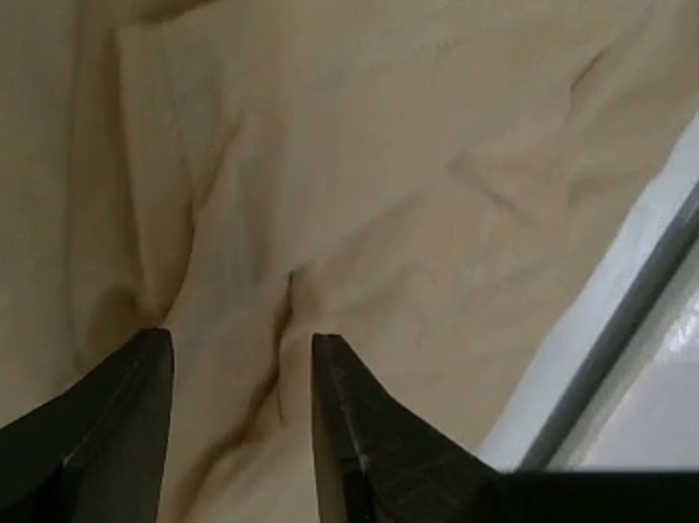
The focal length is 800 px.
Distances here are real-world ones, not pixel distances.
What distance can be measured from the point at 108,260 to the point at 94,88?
1.62 inches

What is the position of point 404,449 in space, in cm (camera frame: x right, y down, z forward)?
(0.6, 2.1, 9.0)

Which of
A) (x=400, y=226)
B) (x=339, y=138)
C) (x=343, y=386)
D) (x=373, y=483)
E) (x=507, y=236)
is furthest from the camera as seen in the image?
(x=507, y=236)

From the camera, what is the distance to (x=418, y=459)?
3.43 inches

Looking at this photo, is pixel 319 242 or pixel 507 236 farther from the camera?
pixel 507 236

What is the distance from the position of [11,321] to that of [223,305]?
5.2 cm

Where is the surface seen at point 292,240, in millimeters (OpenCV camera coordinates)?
(-15, -5, 201)

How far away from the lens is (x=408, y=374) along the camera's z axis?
25.6 cm

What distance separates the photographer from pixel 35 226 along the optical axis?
17.0 centimetres

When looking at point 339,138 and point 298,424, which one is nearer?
point 339,138

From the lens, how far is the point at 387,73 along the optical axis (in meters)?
0.193

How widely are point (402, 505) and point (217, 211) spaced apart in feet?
0.418

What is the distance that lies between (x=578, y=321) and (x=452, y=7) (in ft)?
0.470

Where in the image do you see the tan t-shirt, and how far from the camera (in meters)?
(343, 71), 0.188 meters

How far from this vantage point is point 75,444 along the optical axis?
0.291ft

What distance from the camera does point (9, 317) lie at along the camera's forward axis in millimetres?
175

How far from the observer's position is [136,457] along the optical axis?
4.79 inches

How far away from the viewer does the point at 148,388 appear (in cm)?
13.4
